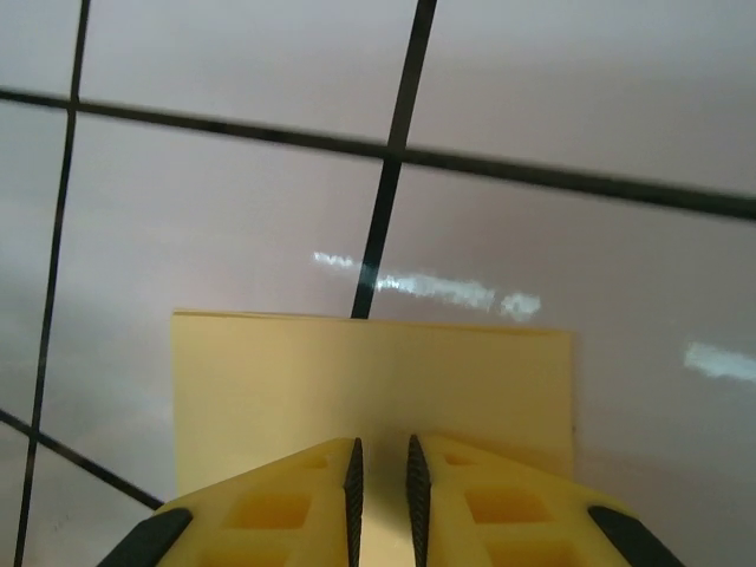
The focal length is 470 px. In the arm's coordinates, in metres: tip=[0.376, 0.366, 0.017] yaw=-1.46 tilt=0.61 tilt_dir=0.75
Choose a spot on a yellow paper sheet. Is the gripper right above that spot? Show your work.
Yellow paper sheet: at (268, 386)
Where the gripper would land: (395, 454)
Gap right in the picture ≈ -0.031 m
Gap up in the picture ≈ 0.012 m
Picture right, in the arm's axes = (cos(yaw), sin(yaw)) = (cos(-1.46), sin(-1.46)) = (0.111, -0.994)
Picture up, in the arm's axes = (-sin(yaw), cos(yaw)) = (0.994, 0.111)
Move = gap right × picture right + gap up × picture up = -0.031 × (0.111, -0.994) + 0.012 × (0.994, 0.111) = (0.008, 0.032) m
Target = tip + move = (0.376, 0.366) + (0.008, 0.032) = (0.384, 0.398) m
Length of the move = √(0.008² + 0.032²) = 0.033 m
Lined up (within 0.02 m)? 0.033 ≥ 0.02, so no
